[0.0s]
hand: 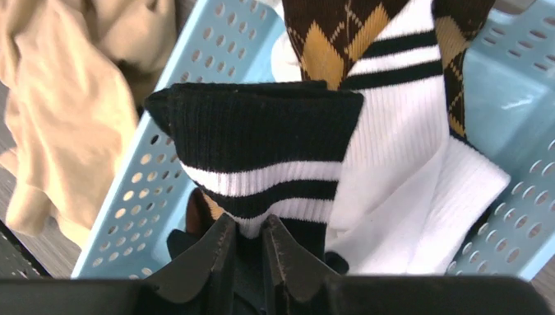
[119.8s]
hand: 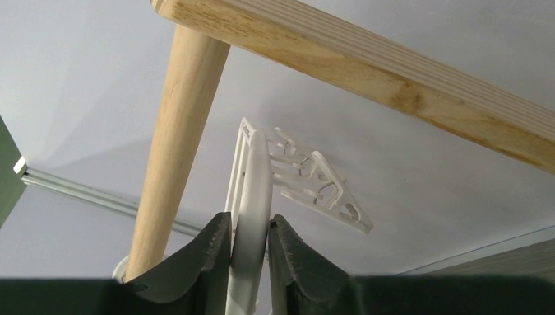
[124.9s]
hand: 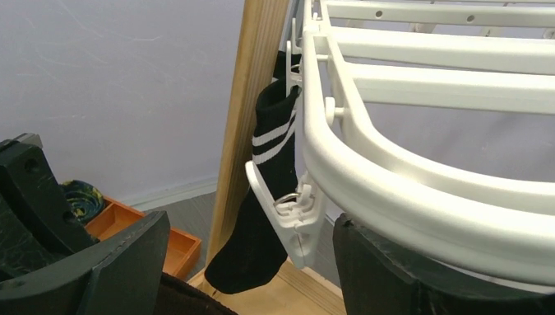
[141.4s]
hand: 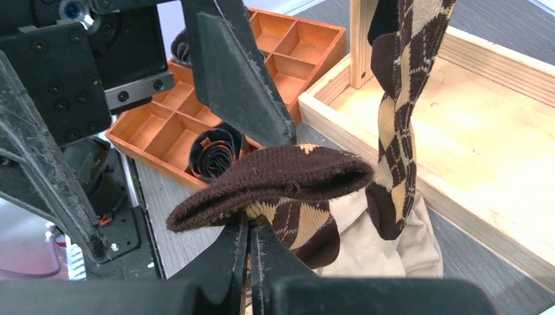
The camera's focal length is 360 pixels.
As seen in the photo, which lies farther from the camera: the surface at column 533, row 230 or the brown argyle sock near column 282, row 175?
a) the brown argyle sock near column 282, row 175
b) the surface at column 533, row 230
b) the surface at column 533, row 230
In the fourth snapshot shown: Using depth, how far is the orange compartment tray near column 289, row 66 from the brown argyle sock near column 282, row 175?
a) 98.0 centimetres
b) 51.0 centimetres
b) 51.0 centimetres
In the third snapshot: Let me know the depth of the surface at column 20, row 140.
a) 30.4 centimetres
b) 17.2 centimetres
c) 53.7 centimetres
b) 17.2 centimetres
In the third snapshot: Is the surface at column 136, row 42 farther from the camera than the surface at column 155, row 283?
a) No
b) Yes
b) Yes
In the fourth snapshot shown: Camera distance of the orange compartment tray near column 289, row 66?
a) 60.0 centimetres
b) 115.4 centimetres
a) 60.0 centimetres
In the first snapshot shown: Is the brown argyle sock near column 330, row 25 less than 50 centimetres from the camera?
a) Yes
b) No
a) Yes
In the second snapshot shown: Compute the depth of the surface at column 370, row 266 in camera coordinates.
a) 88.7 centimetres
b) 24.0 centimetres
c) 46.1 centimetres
a) 88.7 centimetres
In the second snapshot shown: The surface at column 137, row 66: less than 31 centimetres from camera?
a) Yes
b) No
b) No
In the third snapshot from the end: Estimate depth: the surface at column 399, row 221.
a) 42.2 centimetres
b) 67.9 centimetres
b) 67.9 centimetres
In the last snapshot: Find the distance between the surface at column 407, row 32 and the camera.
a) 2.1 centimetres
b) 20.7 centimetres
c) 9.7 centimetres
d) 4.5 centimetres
b) 20.7 centimetres
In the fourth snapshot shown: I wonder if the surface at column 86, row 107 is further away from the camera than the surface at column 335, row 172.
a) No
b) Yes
b) Yes
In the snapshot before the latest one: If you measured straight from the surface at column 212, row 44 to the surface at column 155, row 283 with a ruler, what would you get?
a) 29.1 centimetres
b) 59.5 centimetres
b) 59.5 centimetres
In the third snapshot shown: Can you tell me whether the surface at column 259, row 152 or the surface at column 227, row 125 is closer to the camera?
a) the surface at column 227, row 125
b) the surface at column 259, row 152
b) the surface at column 259, row 152
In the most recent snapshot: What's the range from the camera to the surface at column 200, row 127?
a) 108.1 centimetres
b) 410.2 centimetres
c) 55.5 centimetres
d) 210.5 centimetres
c) 55.5 centimetres
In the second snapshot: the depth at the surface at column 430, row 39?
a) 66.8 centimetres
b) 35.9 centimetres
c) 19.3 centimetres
b) 35.9 centimetres
